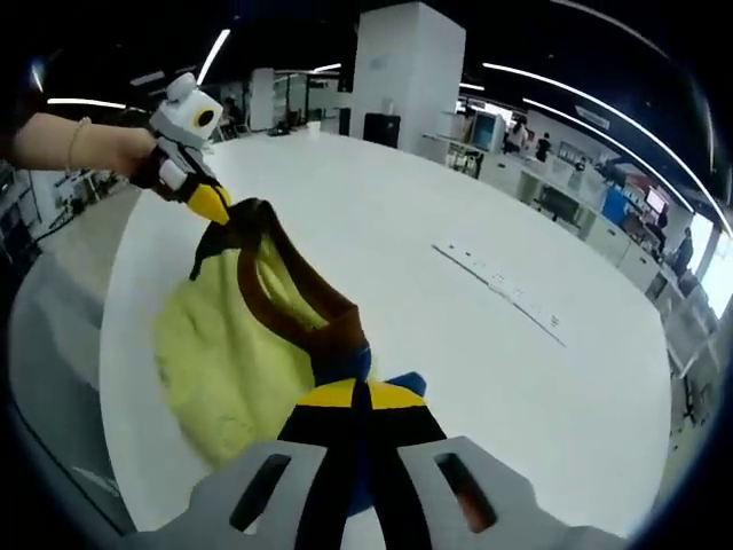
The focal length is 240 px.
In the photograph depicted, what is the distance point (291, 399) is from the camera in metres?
0.187

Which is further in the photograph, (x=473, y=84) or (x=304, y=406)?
(x=473, y=84)

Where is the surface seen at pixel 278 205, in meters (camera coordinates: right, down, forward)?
(-0.183, -0.155, 0.501)

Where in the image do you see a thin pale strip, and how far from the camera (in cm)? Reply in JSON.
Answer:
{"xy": [505, 292], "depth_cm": 33.9}

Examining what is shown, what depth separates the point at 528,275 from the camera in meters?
0.382

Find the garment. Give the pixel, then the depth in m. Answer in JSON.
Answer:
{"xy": [218, 343], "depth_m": 0.218}

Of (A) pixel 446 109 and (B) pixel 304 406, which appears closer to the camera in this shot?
(B) pixel 304 406

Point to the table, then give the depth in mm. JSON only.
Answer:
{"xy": [457, 379], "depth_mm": 225}

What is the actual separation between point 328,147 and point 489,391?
1132 mm

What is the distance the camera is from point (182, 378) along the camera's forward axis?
0.593 feet

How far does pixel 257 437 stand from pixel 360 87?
3569 mm

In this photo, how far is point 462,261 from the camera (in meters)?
0.392

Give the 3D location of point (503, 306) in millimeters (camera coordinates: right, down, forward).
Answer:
(211, 46, 316)

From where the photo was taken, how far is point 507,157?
1.861 metres

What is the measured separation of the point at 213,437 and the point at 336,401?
163mm

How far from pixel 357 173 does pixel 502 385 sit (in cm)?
68.8

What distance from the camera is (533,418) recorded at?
181 mm

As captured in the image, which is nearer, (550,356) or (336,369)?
(336,369)

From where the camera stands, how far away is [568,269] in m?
0.418

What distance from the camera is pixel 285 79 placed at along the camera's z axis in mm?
4844
